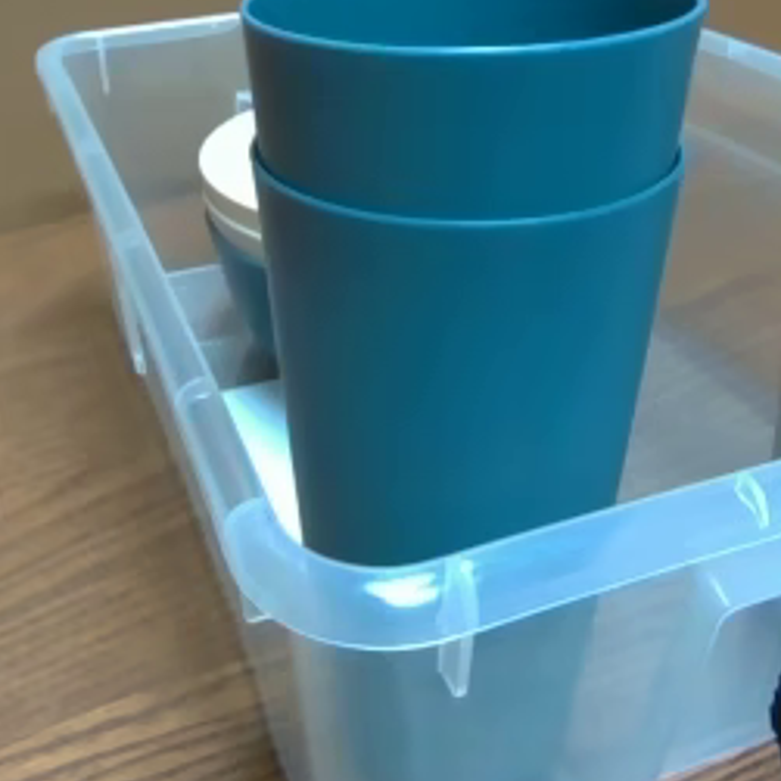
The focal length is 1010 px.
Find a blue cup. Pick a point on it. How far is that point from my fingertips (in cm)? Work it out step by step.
Where the fingertips would meet: pixel (280, 648), depth ≈ 9.5 cm
Blue cup: pixel (468, 73), depth ≈ 15.8 cm
Ahead = object depth - fingertip depth = 15.8 - 9.5 = 6.3 cm
Right of the fingertips ≈ 2.9 cm
Down from the fingertips ≈ -6.8 cm
Straight-line distance = √(ahead² + right² + down²) = √(6.3² + 2.9² + (-6.8)²) = 9.7 cm
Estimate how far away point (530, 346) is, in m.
0.18
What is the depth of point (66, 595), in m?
0.34
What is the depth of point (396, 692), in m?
0.18
